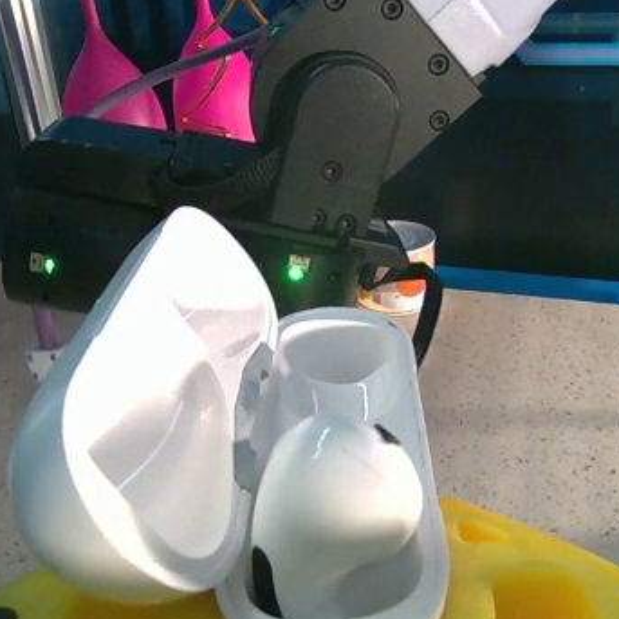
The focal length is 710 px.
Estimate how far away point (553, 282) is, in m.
0.698
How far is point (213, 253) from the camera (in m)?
0.099
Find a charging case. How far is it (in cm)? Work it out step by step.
Pixel: (157, 414)
Edge pixels: (68, 347), (443, 604)
Size in the image = √((443 - 68)² + (604 - 347)²) = 455 px
Physical size ≈ 4.6 cm
Distance from the camera = focal length · physical size / size in the image = 710 · 4.6 / 455 = 7.2 cm
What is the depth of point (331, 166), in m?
0.215
